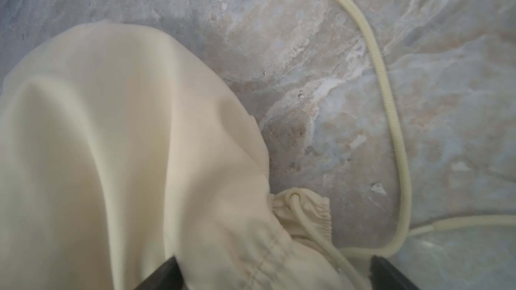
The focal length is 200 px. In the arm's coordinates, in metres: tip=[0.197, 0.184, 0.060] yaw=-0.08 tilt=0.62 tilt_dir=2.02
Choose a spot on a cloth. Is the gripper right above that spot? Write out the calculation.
Cloth: at (98, 163)
Spot straight below the gripper: (275, 267)
Error right in the image ≈ -0.082 m
Error up in the image ≈ 0.046 m
Image right, in the arm's axes = (cos(yaw), sin(yaw)) = (cos(-0.08), sin(-0.08)) = (0.997, -0.080)
Image up, in the arm's axes = (-sin(yaw), cos(yaw)) = (0.080, 0.997)
Move = error right × image right + error up × image up = -0.082 × (0.997, -0.080) + 0.046 × (0.080, 0.997) = (-0.078, 0.052) m
New position = tip + move = (0.197, 0.184) + (-0.078, 0.052) = (0.119, 0.236) m
Distance to move = √((-0.078)² + 0.052²) = 0.094 m
Lined up (within 0.02 m)? 0.094 ≥ 0.02, so no
